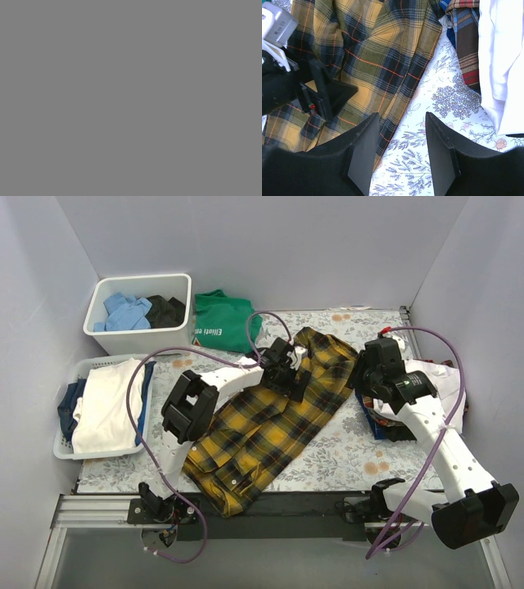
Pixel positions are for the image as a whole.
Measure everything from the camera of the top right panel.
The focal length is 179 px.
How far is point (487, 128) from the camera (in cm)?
31.8
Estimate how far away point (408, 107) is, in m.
0.35
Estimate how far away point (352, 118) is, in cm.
36.1
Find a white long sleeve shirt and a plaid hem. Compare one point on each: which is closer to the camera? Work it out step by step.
White long sleeve shirt: pixel (512, 51), depth ≈ 18.3 cm
Plaid hem: pixel (395, 92), depth ≈ 34.3 cm
Depths: 18.3 < 34.3
Closer: white long sleeve shirt
